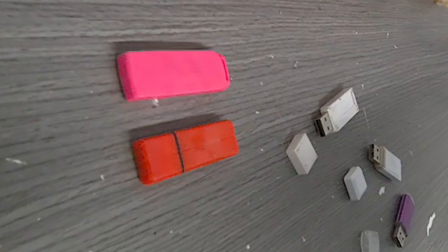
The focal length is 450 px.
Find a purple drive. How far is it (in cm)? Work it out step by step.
Pixel: (404, 200)
Endpoints: (397, 245), (408, 195)
Span in pixels = √((408 − 397)² + (245 − 195)²) = 51 px
Physical span ≈ 4.7 cm
Distance from the camera = focal length × physical span / span in pixels = 450 × 4.7 / 51 = 41.5 cm
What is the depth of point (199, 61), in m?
0.21
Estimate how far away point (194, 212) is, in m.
0.20
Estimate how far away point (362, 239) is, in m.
0.33
